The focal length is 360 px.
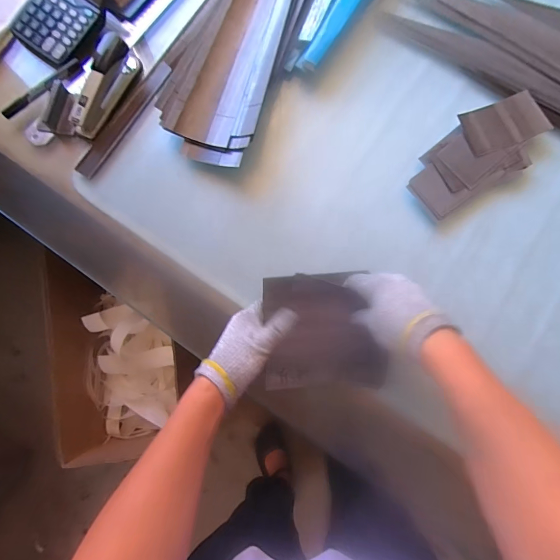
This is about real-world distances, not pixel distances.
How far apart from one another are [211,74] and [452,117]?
378mm

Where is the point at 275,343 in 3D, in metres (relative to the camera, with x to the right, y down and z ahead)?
(-0.005, 0.071, 0.403)

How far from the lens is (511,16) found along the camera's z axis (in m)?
0.597

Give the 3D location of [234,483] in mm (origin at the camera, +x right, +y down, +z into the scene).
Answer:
(-157, 695, 1225)

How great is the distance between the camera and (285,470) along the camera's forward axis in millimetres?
1150

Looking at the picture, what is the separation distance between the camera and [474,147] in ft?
1.747

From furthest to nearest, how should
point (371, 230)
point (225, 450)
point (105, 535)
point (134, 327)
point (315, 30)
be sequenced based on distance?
point (225, 450) > point (134, 327) > point (315, 30) > point (371, 230) > point (105, 535)

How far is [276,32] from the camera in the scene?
1.843 feet

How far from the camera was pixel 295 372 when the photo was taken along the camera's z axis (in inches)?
17.84

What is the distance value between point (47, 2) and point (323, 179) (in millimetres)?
568

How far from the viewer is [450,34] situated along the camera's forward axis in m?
0.589

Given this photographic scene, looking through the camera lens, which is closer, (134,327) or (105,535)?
(105,535)

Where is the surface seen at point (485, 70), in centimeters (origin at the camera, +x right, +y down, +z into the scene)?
(33.0, -33.7, 57.5)

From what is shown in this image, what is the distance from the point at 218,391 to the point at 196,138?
36.8 cm

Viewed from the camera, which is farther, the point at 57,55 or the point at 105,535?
the point at 57,55

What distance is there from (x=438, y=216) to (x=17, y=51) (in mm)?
774

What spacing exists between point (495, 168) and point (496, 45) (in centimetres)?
22.8

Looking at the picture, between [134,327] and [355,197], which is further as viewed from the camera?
[134,327]

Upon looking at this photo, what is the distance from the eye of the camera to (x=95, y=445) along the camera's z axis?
87.5cm

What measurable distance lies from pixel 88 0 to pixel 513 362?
2.825ft

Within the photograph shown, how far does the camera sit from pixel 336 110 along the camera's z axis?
0.556m

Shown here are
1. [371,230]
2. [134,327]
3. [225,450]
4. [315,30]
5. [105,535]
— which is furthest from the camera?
[225,450]

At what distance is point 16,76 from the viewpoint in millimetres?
642
